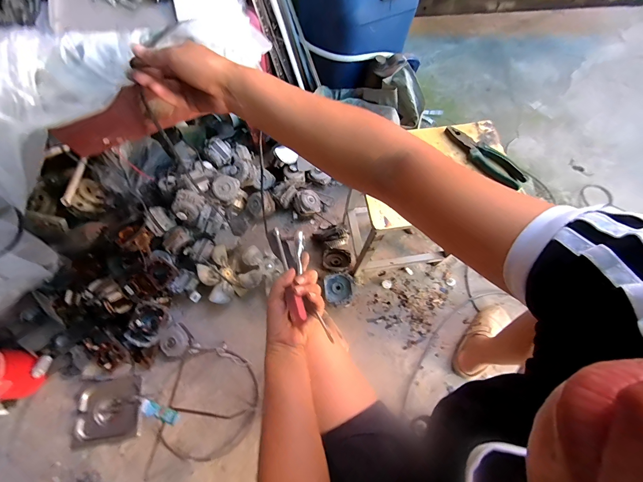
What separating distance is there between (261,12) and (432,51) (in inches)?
35.00

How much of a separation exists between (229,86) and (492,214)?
300 millimetres

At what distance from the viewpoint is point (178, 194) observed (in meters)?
0.888

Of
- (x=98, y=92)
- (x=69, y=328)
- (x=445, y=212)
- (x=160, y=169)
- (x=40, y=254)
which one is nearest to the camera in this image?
(x=445, y=212)

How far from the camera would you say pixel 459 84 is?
1.418 meters

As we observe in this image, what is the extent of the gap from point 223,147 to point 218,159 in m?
0.046

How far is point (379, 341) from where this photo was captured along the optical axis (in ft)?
2.961

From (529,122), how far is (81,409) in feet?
6.453

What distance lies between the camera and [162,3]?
0.447 m

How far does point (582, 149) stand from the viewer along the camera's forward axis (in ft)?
4.053

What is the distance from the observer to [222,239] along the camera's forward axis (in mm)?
981

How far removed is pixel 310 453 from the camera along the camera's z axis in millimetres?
327

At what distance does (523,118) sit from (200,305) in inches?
61.60

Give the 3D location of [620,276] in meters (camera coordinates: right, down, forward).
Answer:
(0.174, 0.021, 0.171)

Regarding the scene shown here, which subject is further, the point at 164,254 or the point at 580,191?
the point at 580,191

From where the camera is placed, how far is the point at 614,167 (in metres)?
1.206

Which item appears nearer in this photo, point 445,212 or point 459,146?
point 445,212

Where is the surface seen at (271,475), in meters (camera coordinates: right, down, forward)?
(-0.052, 0.244, 0.306)

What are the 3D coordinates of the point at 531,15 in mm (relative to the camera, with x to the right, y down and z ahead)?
(1029, -1102, 1440)

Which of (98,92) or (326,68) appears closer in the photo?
(98,92)

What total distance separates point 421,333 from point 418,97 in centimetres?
79.9

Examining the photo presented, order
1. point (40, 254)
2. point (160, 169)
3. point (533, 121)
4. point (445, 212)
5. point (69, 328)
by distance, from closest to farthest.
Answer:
point (445, 212) < point (40, 254) < point (69, 328) < point (160, 169) < point (533, 121)

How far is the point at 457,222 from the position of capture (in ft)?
0.847
